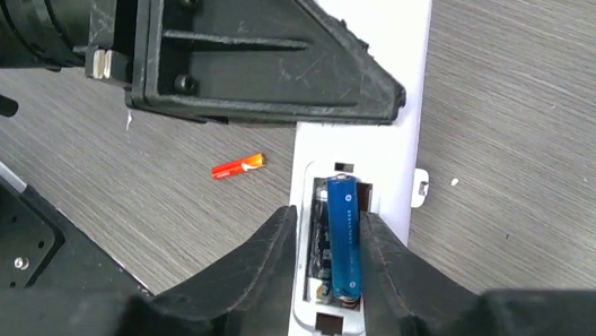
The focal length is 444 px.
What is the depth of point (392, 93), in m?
0.139
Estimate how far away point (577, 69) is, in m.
0.299
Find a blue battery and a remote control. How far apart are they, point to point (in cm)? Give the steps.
Blue battery: pixel (343, 238), depth ≈ 14.6 cm
Remote control: pixel (384, 45), depth ≈ 14.9 cm
Gap across the image ≈ 6.6 cm
Depth gap = 14.9 - 14.6 = 0.3 cm
Total distance = √(gap across the image² + depth gap²) = √(6.6² + 0.3²) = 6.6 cm
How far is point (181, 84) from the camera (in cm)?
14.7
